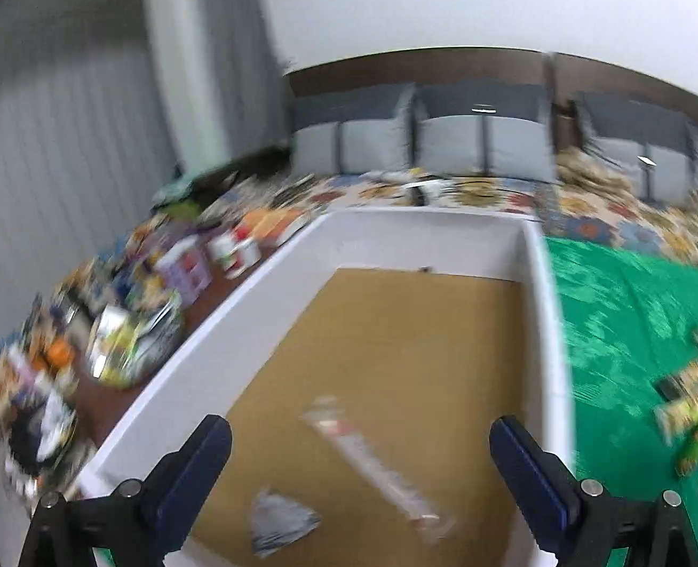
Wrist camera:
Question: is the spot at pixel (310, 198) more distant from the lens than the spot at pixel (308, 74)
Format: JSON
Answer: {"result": false}

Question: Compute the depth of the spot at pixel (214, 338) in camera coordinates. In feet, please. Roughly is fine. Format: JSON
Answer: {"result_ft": 1}

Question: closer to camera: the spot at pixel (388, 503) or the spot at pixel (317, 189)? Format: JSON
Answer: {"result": "spot at pixel (388, 503)"}

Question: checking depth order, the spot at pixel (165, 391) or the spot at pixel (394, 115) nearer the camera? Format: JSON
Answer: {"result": "spot at pixel (165, 391)"}

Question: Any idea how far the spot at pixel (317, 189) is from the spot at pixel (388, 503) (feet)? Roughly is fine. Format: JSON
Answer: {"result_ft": 4}

